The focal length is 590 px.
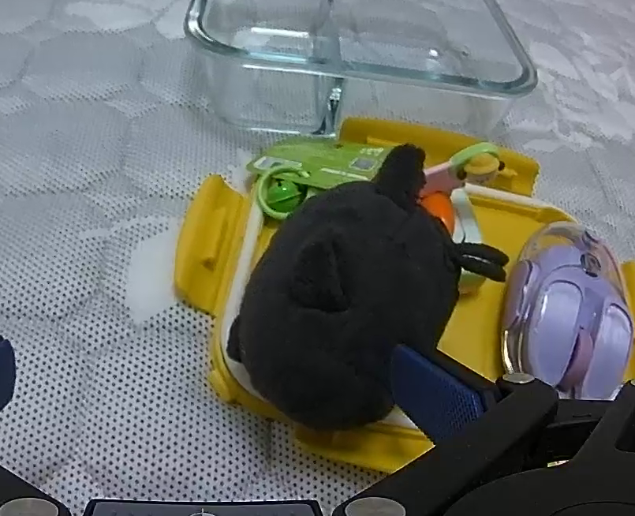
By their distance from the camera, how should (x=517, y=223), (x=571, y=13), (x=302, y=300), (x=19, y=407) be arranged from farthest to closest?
(x=571, y=13)
(x=517, y=223)
(x=19, y=407)
(x=302, y=300)

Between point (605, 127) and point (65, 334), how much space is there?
0.38 m

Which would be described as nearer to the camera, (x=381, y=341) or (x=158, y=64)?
(x=381, y=341)

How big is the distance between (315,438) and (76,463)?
8.7 cm

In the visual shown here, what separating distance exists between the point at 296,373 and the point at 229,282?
3.15 inches

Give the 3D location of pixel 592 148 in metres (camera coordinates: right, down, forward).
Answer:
(0.190, -0.068, 0.368)

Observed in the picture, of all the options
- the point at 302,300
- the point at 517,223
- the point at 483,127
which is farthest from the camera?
the point at 483,127

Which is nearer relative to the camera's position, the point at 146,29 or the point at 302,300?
the point at 302,300

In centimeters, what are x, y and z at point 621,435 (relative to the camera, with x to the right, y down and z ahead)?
(4.9, 2.8, 8.1)

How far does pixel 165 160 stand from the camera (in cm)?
28.8

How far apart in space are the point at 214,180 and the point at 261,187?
0.02 m

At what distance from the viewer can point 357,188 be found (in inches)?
7.68

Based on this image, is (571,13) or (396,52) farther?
(571,13)

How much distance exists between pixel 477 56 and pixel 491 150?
0.549ft

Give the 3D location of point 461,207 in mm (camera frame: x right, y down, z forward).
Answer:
(67, -22, 268)

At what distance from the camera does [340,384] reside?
175mm

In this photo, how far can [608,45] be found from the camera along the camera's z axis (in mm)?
478

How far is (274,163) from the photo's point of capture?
0.28 metres

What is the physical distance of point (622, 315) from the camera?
0.778 feet

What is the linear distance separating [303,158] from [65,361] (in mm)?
148

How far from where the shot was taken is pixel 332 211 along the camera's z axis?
0.613 ft

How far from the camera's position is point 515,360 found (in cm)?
23.3

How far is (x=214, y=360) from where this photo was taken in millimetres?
227
